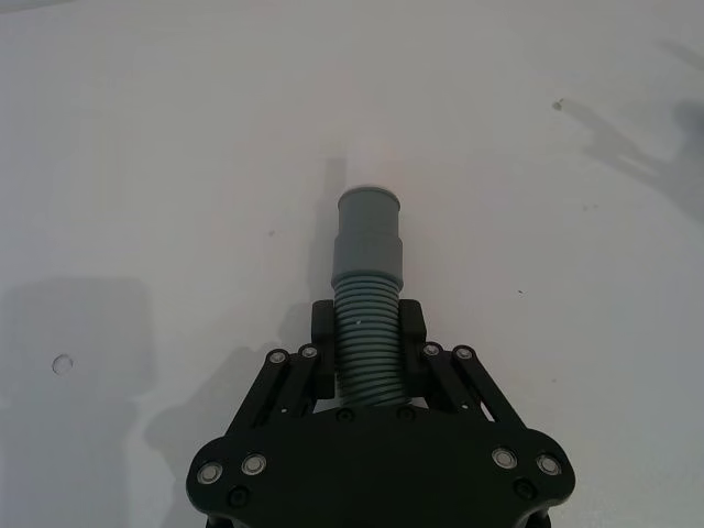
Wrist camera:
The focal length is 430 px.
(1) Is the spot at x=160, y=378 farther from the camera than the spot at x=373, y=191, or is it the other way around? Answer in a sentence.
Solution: The spot at x=373, y=191 is farther.
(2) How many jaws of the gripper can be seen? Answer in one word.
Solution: Two
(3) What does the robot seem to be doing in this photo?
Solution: It seems to be holding a hose over a pale surface.
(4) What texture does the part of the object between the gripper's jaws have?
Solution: It has ridges running around it, one after another.
